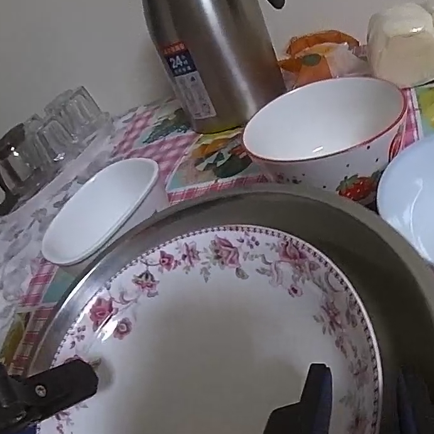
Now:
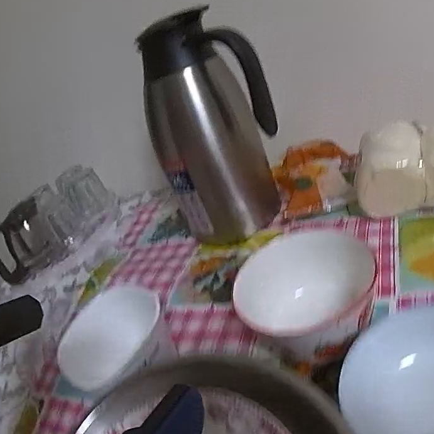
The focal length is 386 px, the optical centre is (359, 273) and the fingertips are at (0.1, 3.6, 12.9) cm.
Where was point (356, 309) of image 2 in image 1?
[386, 136]
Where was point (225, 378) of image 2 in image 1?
[239, 212]
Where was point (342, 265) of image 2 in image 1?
[366, 97]
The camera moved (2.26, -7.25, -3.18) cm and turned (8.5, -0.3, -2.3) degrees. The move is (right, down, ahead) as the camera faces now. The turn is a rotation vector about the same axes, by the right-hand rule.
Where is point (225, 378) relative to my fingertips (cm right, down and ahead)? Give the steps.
Match in image 1: (239, 212)
Lens distortion: too large to triangulate
Estimated depth ≈ 23.2 cm
Right of the camera ≈ -8.7 cm
Down from the camera ≈ 6.8 cm
Offset = (right, down, depth) - fingertips = (-8.7, 6.8, 23.2) - (0.1, 3.6, 12.9) = (-8.8, 3.2, 10.3) cm
Between the fingers? no
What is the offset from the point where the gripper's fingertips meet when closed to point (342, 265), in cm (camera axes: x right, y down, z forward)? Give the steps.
Match in image 1: (366, 97)
Lens distortion: too large to triangulate
Estimated depth ≈ 31.9 cm
Right of the camera = (x - centre x) · depth / focal length = (342 - 359) · 31.9 / 386 = -1.4 cm
Down from the camera = (y - centre y) · depth / focal length = (265 - 273) · 31.9 / 386 = -0.7 cm
Offset = (right, down, depth) - fingertips = (-1.4, -0.7, 31.9) - (0.1, 3.6, 12.9) = (-1.5, -4.3, 19.0) cm
Between the fingers? no
